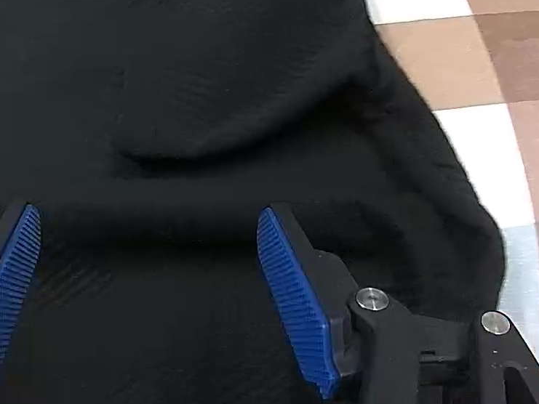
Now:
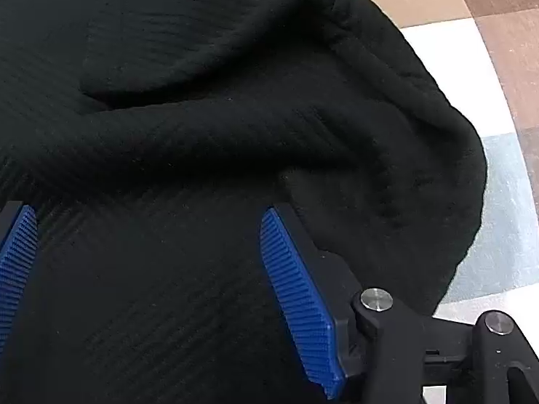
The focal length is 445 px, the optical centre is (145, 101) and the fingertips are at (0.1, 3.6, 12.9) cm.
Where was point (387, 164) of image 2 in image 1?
[414, 257]
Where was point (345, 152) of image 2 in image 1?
[375, 242]
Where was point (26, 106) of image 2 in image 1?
[54, 156]
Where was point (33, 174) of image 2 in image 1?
[61, 233]
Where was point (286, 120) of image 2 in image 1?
[319, 206]
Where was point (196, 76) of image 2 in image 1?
[232, 148]
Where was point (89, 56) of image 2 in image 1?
[122, 111]
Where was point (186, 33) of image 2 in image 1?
[222, 99]
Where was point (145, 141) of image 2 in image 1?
[177, 215]
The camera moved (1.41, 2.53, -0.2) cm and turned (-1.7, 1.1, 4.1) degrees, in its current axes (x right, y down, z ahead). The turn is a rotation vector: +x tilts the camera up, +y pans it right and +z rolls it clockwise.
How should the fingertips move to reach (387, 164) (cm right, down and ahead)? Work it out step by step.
Match in image 1: (414, 257)
Lens distortion: too large to triangulate
Estimated depth ≈ 14.6 cm
Right of the camera ≈ 9.0 cm
Down from the camera ≈ 2.3 cm
Offset = (right, down, depth) − fingertips = (9.0, 2.3, 14.6) − (0.1, 3.6, 12.9) = (8.9, -1.3, 1.7) cm
If I closed now, would that point be between the fingertips? no
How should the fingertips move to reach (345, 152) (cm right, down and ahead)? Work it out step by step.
Match in image 1: (375, 242)
Lens distortion: too large to triangulate
Estimated depth ≈ 15.7 cm
Right of the camera ≈ 7.7 cm
Down from the camera ≈ 2.0 cm
Offset = (right, down, depth) − fingertips = (7.7, 2.0, 15.7) − (0.1, 3.6, 12.9) = (7.6, -1.6, 2.8) cm
If I closed now, would that point be between the fingertips? no
